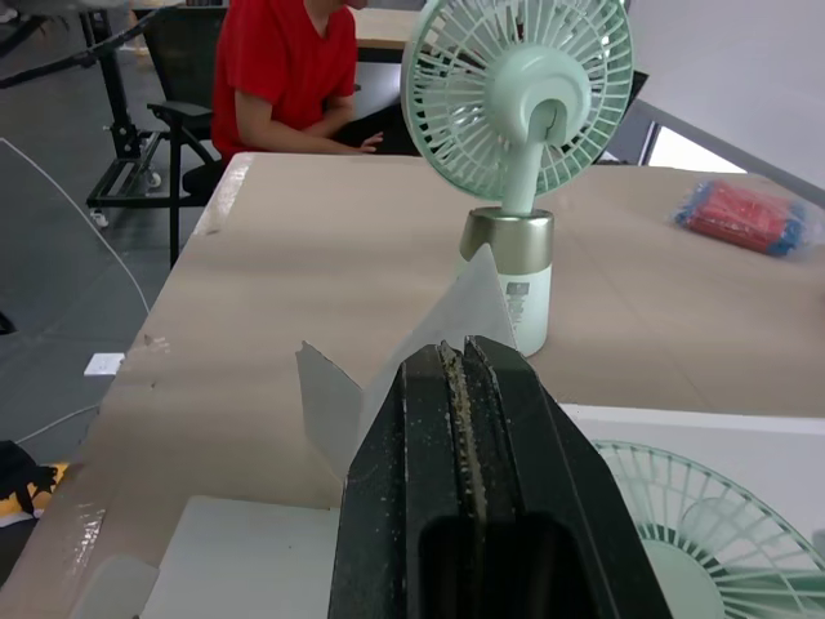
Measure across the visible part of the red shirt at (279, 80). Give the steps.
Actual size ~ 33.4 cm
Edge pixels: (215, 78), (354, 84)
Apparent size = sqrt((354 - 215)**2 + (84 - 78)**2) = 139 px
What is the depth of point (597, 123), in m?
0.315
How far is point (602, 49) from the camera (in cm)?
29.1
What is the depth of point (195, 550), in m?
0.227
